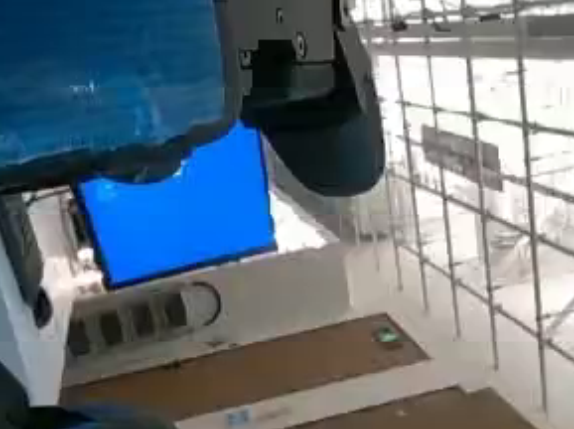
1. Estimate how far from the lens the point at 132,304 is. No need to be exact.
413 cm.
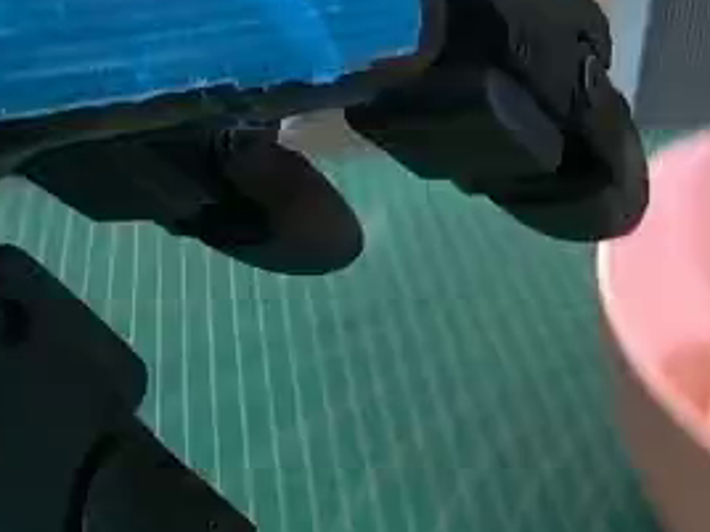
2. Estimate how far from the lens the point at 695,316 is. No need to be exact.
34 cm.
